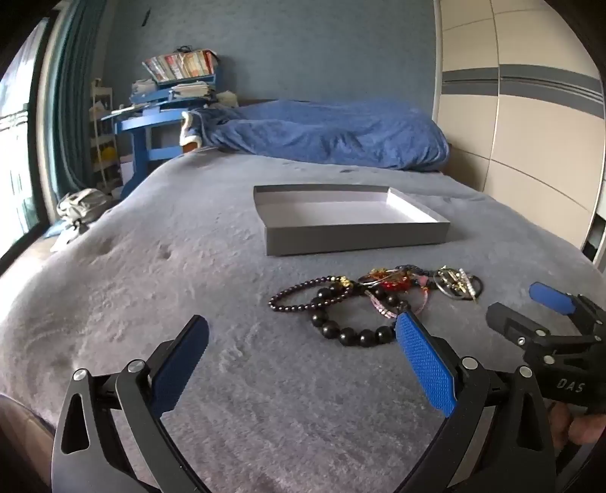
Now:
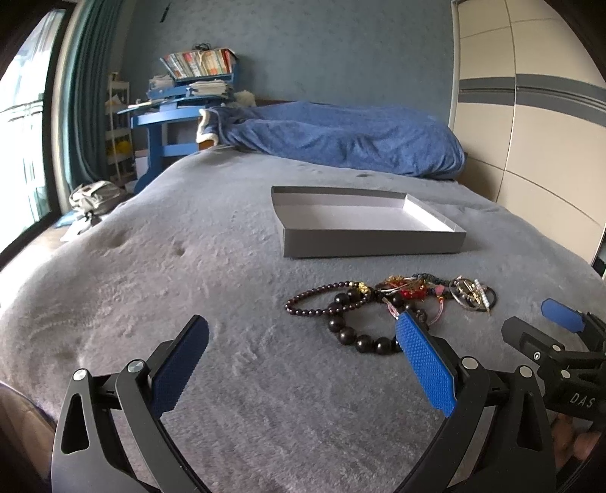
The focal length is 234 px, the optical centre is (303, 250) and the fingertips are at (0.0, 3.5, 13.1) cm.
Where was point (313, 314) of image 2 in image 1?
[296, 309]
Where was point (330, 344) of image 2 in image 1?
[314, 338]
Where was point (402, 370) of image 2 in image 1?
[386, 361]
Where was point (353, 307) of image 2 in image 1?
[335, 301]
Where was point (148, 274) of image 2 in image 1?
[136, 279]
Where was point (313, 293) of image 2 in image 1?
[296, 289]
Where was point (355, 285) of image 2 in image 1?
[337, 279]
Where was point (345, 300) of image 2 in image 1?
[328, 295]
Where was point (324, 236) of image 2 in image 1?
[306, 233]
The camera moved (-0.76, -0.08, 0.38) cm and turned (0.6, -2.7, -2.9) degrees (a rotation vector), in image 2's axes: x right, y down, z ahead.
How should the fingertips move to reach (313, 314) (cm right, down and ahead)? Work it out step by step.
Match in image 1: (296, 309)
Lens distortion: small
Without the rotation = (296, 309) rotated by (-0.6, 2.7, 2.9) degrees = (304, 311)
Disparity in x = 304 - 313 = -9 px, too small to triangulate
Depth by eye ≈ 18.9 cm
Right of the camera = (x - centre x) × depth / focal length = (313 - 303) × 18.9 / 234 = 0.8 cm
Down from the camera = (y - centre y) × depth / focal length = (314 - 250) × 18.9 / 234 = 5.2 cm
From the fingertips = (right, down, depth) - fingertips = (0.8, 5.2, 18.9) - (0.0, 3.5, 13.1) = (0.8, 1.7, 5.8) cm
Between the fingers? no
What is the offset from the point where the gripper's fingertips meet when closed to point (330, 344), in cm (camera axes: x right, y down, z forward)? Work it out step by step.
Match in image 1: (314, 338)
Lens distortion: small
Without the rotation = (314, 338) rotated by (-0.6, 2.7, 2.9) degrees = (321, 342)
Disparity in x = 321 - 330 = -9 px, too small to triangulate
Depth by eye ≈ 16.7 cm
Right of the camera ≈ 2.1 cm
Down from the camera ≈ 7.1 cm
From the fingertips = (right, down, depth) - fingertips = (2.1, 7.1, 16.7) - (0.0, 3.5, 13.1) = (2.1, 3.6, 3.6) cm
Between the fingers? no
